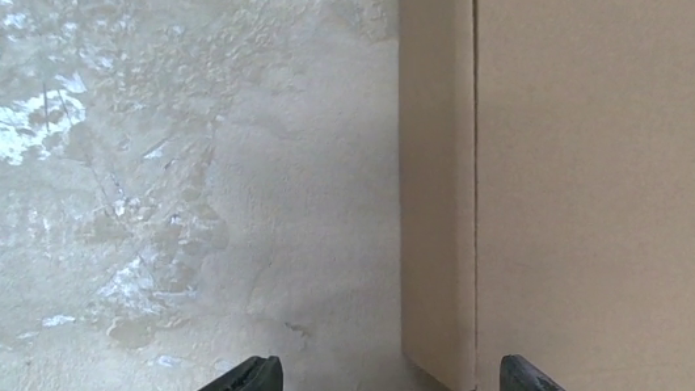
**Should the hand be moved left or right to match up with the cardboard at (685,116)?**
right

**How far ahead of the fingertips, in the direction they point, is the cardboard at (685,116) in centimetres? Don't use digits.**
nine centimetres

